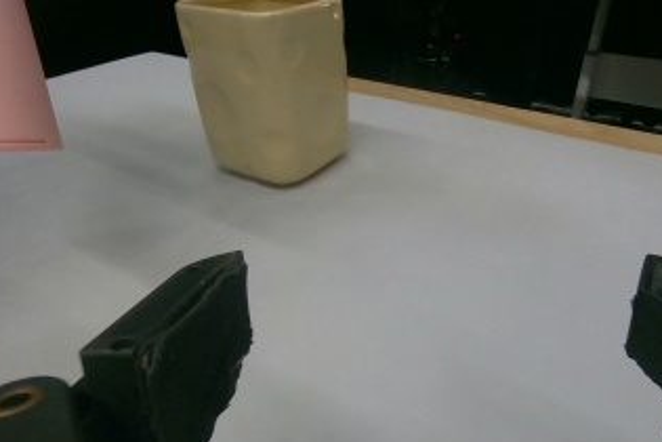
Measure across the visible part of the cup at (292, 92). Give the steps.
Real span ≈ 9.8 cm
Edge pixels: (196, 92), (347, 92)
Span in pixels = 347 − 196 = 151 px
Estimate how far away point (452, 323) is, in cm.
21.5
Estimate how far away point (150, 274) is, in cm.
24.3
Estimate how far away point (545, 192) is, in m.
0.31
